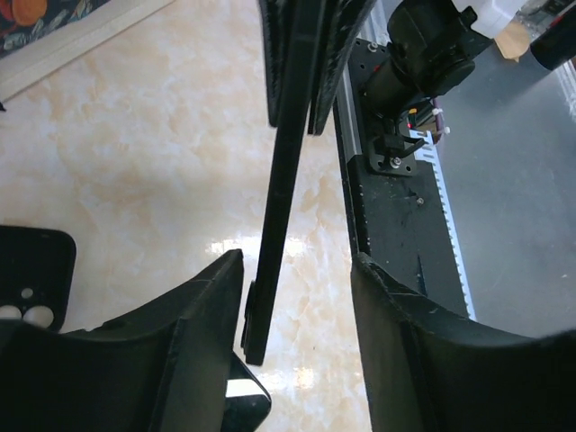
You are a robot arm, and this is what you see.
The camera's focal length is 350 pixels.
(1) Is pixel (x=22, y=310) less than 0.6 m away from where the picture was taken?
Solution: Yes.
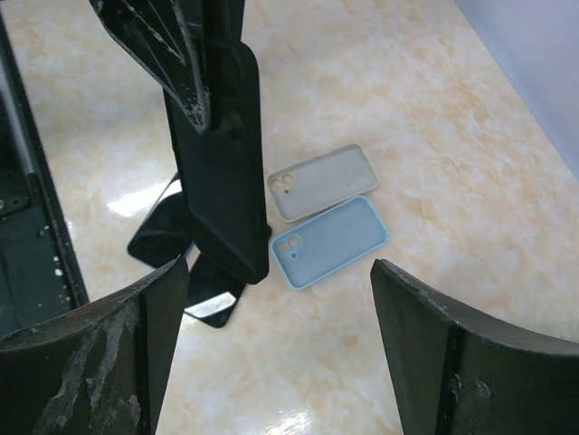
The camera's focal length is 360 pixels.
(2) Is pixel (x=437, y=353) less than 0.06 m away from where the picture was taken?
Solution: No.
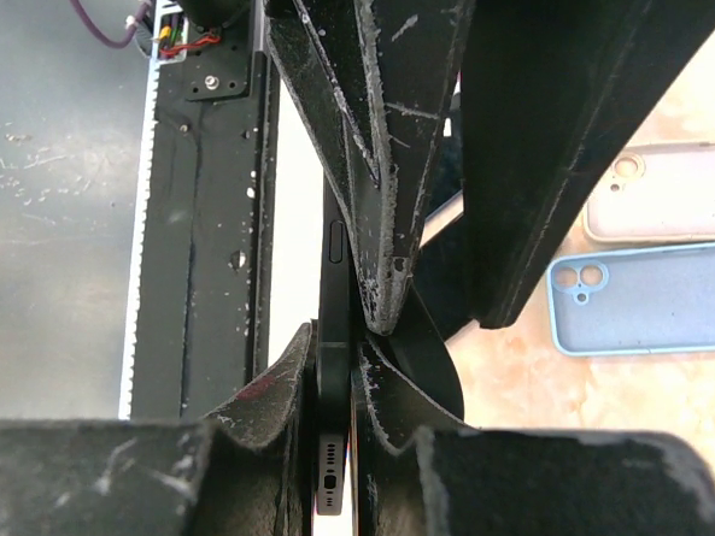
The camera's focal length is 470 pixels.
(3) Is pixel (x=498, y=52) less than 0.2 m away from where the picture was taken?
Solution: Yes.
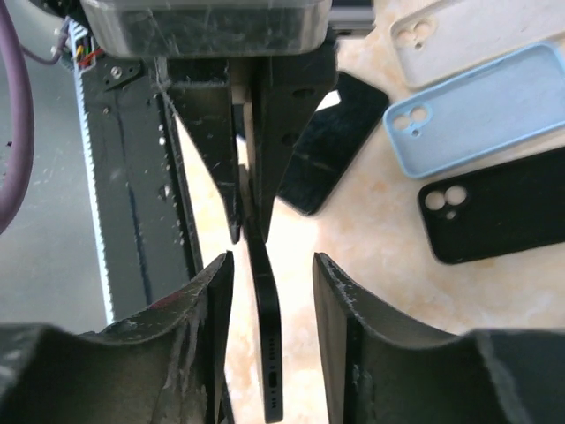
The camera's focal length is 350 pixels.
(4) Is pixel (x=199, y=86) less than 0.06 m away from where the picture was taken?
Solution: No.
